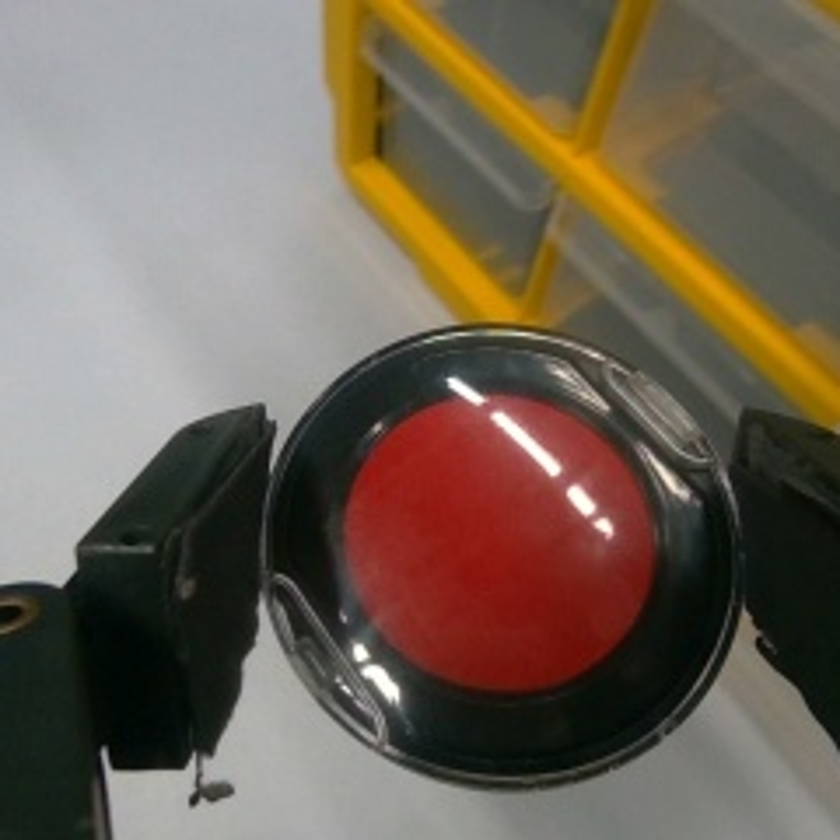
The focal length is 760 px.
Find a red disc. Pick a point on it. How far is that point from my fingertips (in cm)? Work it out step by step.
Where the fingertips would meet: at (482, 463), depth ≈ 11.2 cm
Red disc: at (498, 533), depth ≈ 8.2 cm
Forward = object depth − fingertip depth = 8.2 − 11.2 = -3.0 cm
Right of the fingertips ≈ -0.1 cm
Down from the fingertips ≈ 0.6 cm
Straight-line distance = √(forward² + right² + down²) = √((-3.0)² + (-0.1)² + 0.6²) = 3.1 cm
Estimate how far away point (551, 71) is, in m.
0.250
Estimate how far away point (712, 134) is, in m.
0.212
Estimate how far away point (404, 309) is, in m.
0.370
